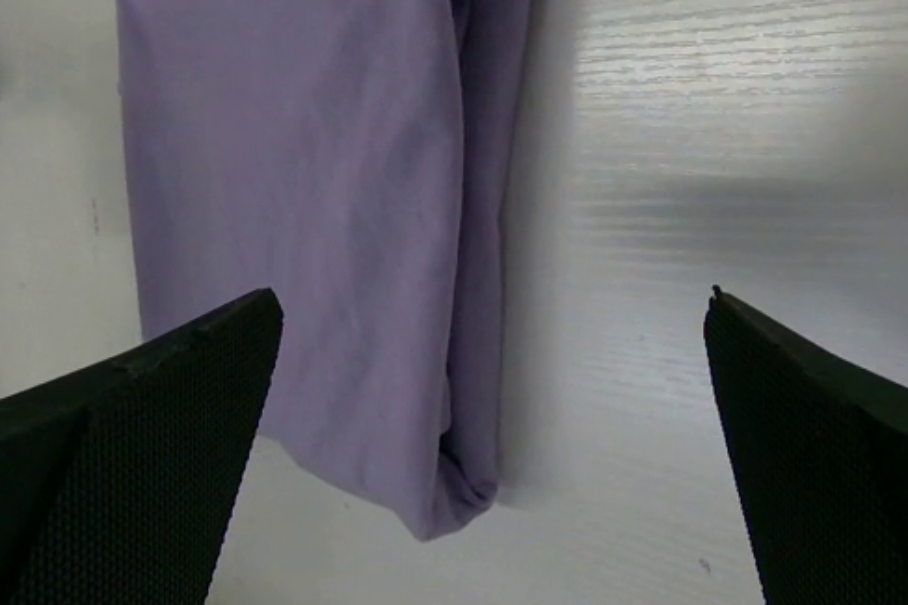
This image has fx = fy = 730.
How far is the lavender cloth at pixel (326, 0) laterally from where the fingertips are, in cm? Digits only. Positive means right. -5.1
Determine the axial distance between the fingertips and the lavender cloth. (Unit: cm) Digits only. 10.2
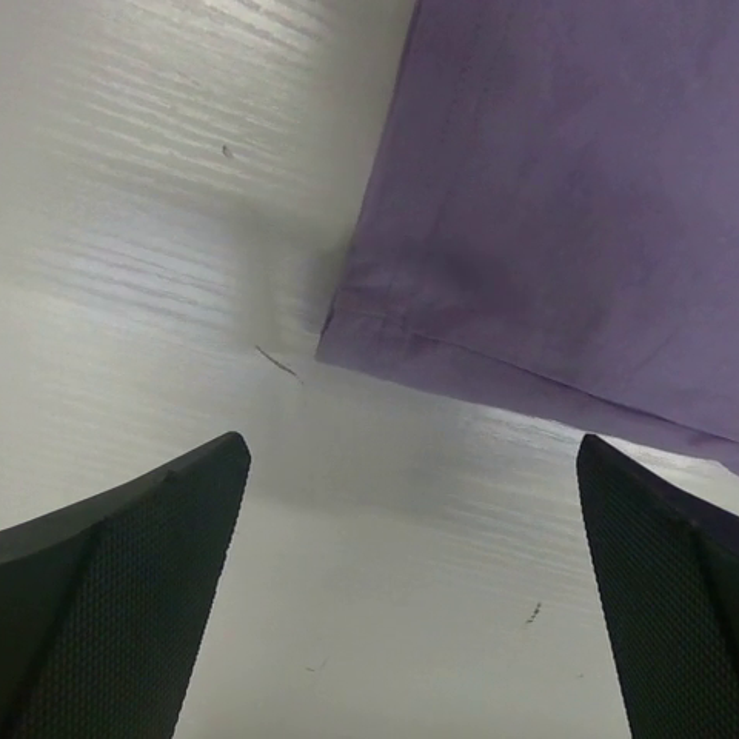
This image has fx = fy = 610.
How far is the lavender cloth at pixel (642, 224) laterally from where the fingertips are, in cm? Digits only. Count right as positive. 6.2
Determine the axial distance between the fingertips and the lavender cloth. (Unit: cm) Digits only. 5.3
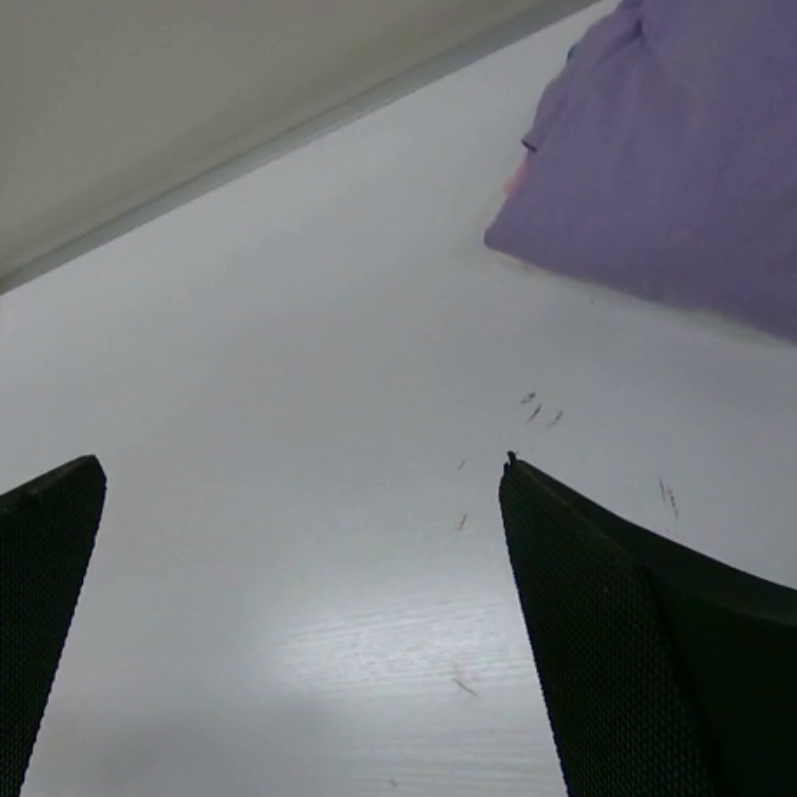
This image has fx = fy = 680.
How far is the lavender cloth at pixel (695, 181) laterally from where the fingertips are, in cm? Digits only. Positive means right. 18.1
Determine the axial distance between the fingertips and the lavender cloth. (Unit: cm) Digits only. 20.2
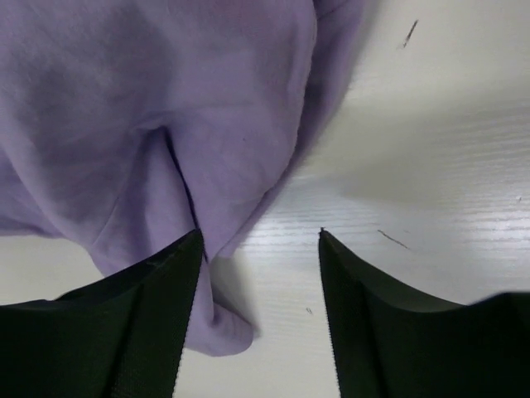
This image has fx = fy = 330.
How far is the lavender cloth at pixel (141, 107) laterally from where the fingertips are, in cm? Digits only. Count right as positive. -5.1
Determine the axial distance between the fingertips and the lavender cloth. (Unit: cm) Digits only. 3.7
